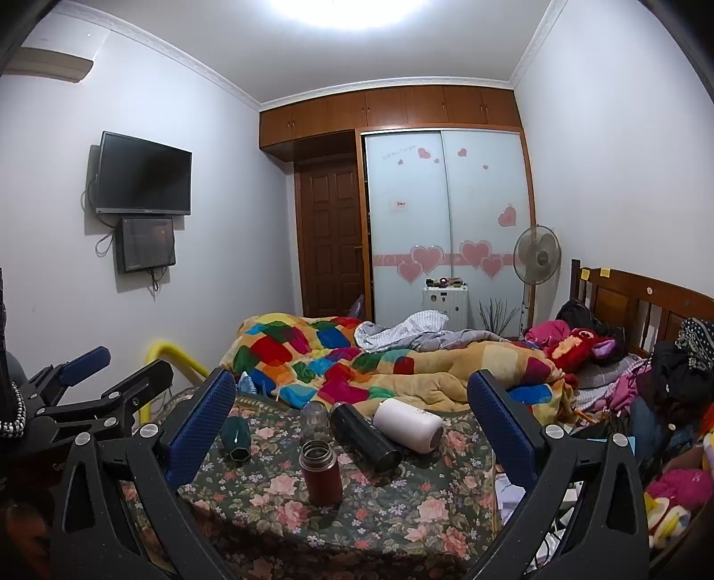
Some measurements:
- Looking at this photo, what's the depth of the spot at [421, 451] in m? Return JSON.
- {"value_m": 0.45}
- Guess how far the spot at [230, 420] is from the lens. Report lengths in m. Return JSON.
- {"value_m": 0.52}
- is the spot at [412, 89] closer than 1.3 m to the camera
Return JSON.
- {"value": false}
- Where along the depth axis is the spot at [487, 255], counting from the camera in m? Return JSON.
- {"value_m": 2.14}
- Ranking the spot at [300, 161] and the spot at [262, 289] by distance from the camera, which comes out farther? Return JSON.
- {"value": "spot at [300, 161]"}
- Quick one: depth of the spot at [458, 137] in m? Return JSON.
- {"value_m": 2.00}
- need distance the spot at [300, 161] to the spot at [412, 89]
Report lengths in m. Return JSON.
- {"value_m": 1.58}
